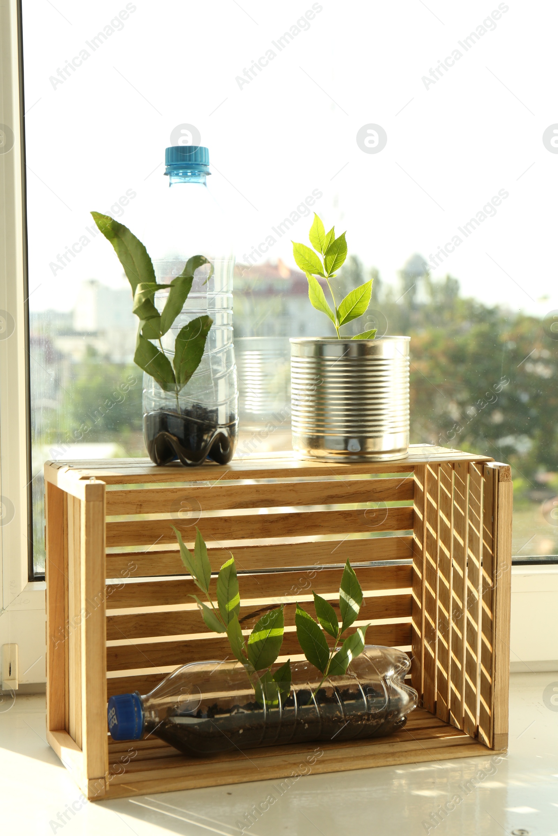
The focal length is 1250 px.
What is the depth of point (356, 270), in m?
1.214
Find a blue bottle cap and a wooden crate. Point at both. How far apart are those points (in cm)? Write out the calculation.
Blue bottle cap: at (126, 717), depth ≈ 99.4 cm
Wooden crate: at (275, 562), depth ≈ 116.3 cm
Difference in the image plane ≈ 15.8 cm
Depth difference = 116.3 − 99.4 = 16.9 cm
Straight-line distance = √(difference in the image plane² + depth difference²) = √(15.8² + 16.9²) = 23.1 cm
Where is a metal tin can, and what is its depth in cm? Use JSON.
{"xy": [349, 398], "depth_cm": 103.1}
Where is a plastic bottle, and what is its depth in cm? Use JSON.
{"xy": [206, 296], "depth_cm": 108.2}
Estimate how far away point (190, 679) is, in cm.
105.1
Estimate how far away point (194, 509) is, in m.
1.141
